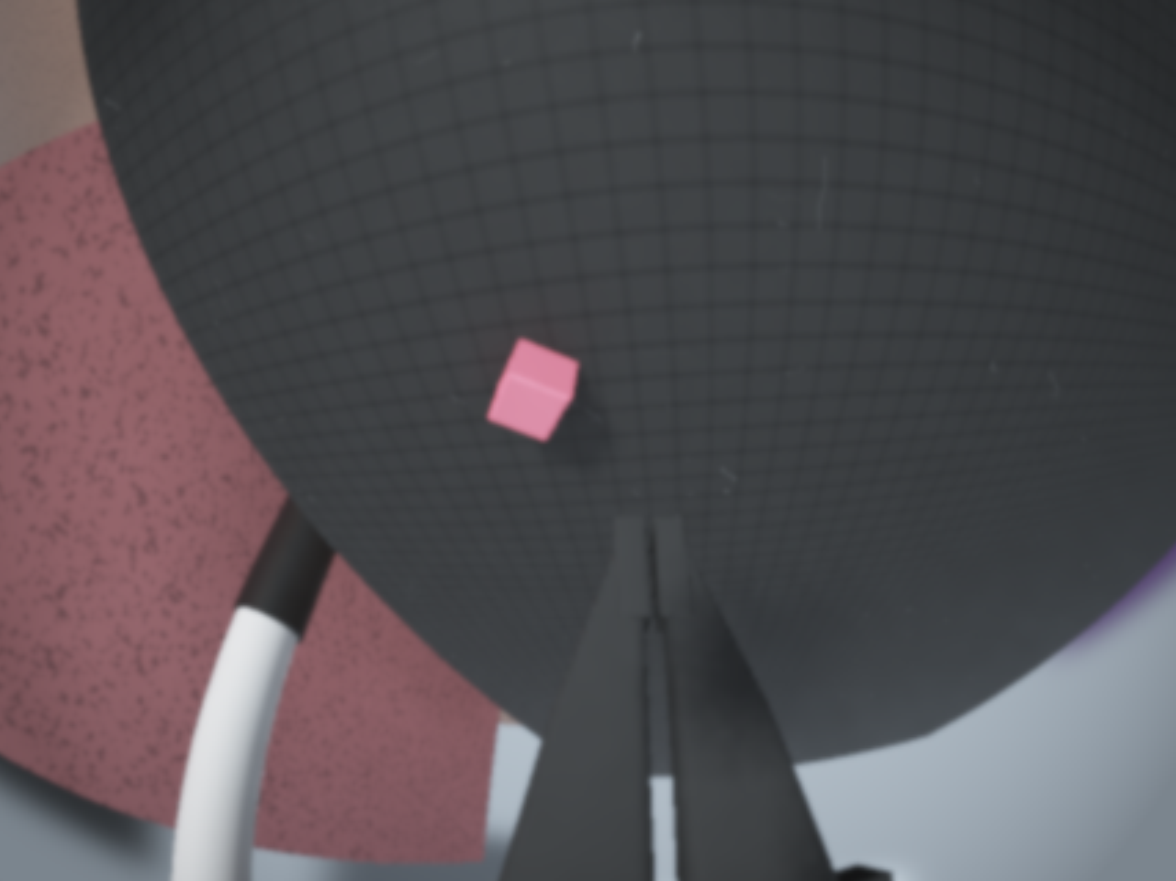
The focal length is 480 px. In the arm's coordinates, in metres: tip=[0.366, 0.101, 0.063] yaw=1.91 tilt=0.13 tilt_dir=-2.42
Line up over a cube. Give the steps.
Cube: at (535, 389)
Going straight down, the gripper lands at: (642, 343)
Gap right in the image ≈ -0.038 m
Gap up in the image ≈ -0.005 m
Image right, in the arm's axes = (cos(yaw), sin(yaw)) = (cos(1.91), sin(1.91)) = (-0.333, 0.943)
Image up, in the arm's axes = (-sin(yaw), cos(yaw)) = (-0.943, -0.333)
Move = gap right · image right + gap up · image up = -0.038 · (-0.333, 0.943) + (-0.005) · (-0.943, -0.333) = (0.017, -0.034) m
New position = tip + move = (0.366, 0.101) + (0.017, -0.034) = (0.383, 0.067) m
Length of the move = √(0.017² + (-0.034)²) = 0.038 m
Lined up before moving (within 0.02 m)? 0.038 ≥ 0.02, so no
